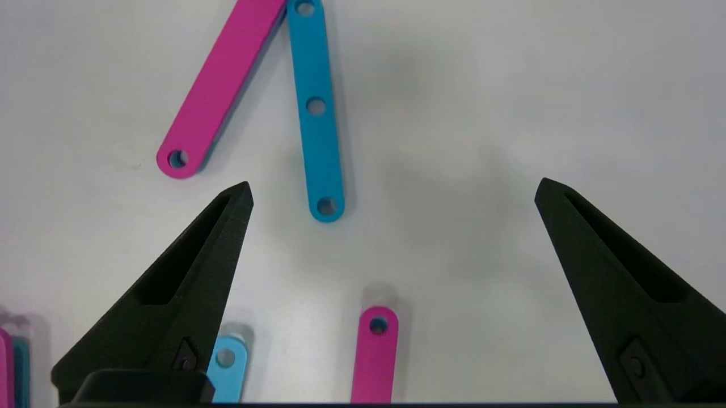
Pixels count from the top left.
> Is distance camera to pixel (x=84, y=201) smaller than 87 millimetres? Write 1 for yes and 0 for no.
0
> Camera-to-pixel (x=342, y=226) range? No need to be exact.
192 millimetres
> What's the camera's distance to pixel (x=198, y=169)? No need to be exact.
184 millimetres
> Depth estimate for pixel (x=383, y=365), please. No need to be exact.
178 millimetres
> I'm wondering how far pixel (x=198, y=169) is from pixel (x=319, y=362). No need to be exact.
116 millimetres
